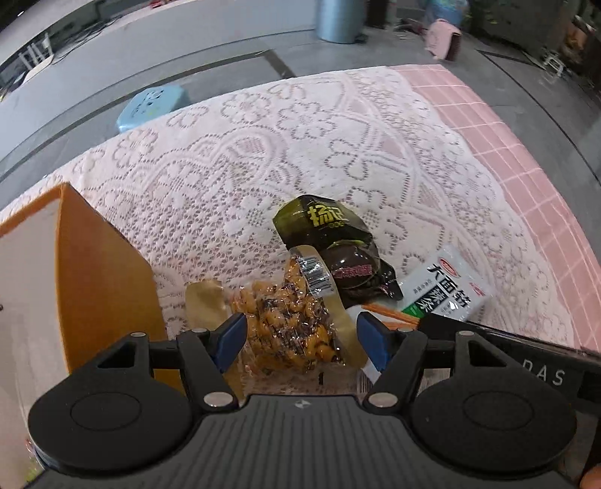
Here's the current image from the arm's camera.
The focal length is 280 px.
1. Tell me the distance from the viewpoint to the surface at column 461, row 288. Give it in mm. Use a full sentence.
The surface at column 461, row 288 lies at roughly 193 millimeters from the camera.
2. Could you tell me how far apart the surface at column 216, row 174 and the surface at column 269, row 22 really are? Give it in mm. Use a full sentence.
From the surface at column 216, row 174 to the surface at column 269, row 22 it is 1386 millimeters.
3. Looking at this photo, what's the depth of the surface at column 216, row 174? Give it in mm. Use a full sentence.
Measured from the camera, the surface at column 216, row 174 is 252 millimeters away.
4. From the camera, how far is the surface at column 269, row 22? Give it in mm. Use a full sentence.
The surface at column 269, row 22 is at a depth of 1084 millimeters.
